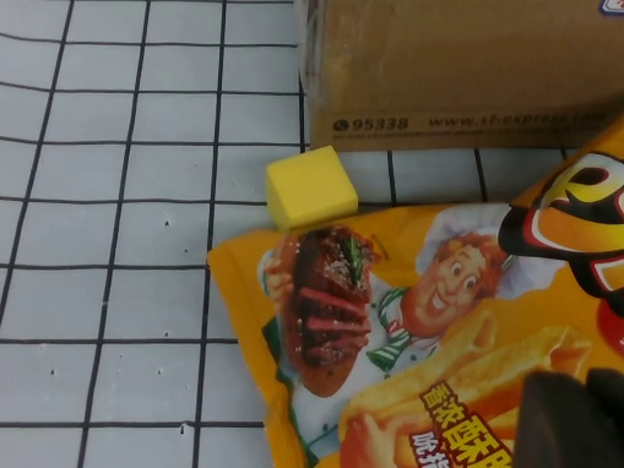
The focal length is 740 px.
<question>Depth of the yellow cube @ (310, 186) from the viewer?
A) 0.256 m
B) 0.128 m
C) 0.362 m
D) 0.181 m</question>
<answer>C</answer>
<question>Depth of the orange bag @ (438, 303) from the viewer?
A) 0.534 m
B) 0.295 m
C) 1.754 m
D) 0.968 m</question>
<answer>B</answer>
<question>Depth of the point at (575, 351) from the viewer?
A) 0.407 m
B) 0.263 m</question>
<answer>B</answer>
